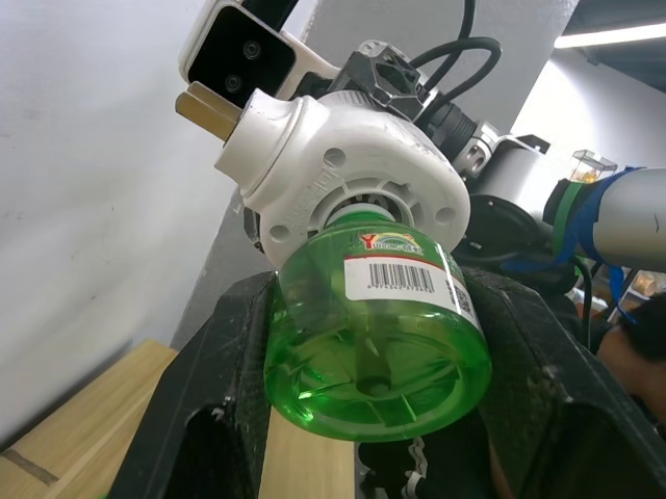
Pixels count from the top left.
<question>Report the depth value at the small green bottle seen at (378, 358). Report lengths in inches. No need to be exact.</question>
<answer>3 in</answer>
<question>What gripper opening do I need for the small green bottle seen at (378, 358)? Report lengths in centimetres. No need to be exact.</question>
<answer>4 cm</answer>
